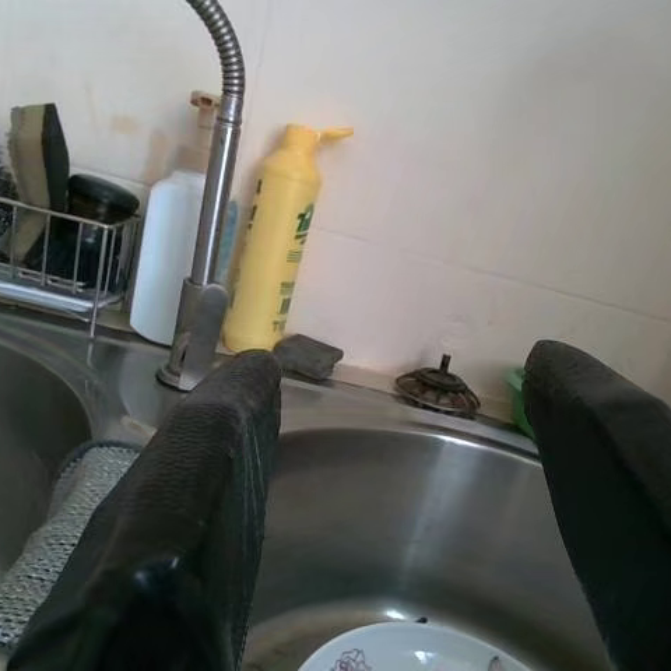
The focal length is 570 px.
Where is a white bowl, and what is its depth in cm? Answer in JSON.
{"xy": [392, 646], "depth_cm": 39.0}
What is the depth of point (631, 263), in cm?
53.1
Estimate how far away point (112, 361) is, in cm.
40.6
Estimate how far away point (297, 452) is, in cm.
39.3
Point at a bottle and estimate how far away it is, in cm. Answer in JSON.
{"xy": [175, 199], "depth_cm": 42.4}
